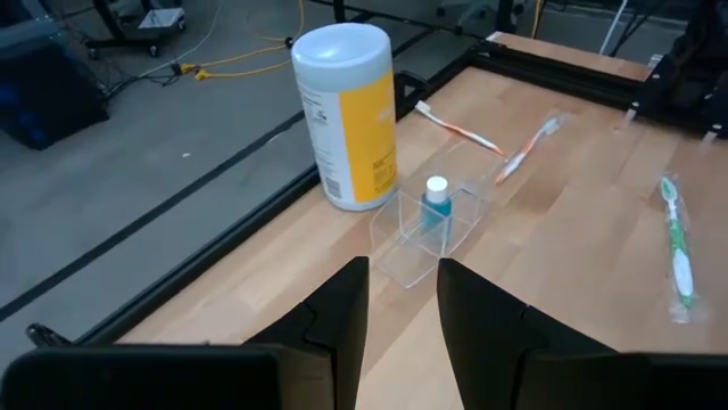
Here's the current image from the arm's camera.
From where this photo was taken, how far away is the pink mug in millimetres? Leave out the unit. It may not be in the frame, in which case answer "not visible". not visible
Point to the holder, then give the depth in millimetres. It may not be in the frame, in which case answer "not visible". (429, 228), 429 millimeters
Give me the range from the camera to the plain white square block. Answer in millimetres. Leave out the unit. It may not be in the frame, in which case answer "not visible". not visible
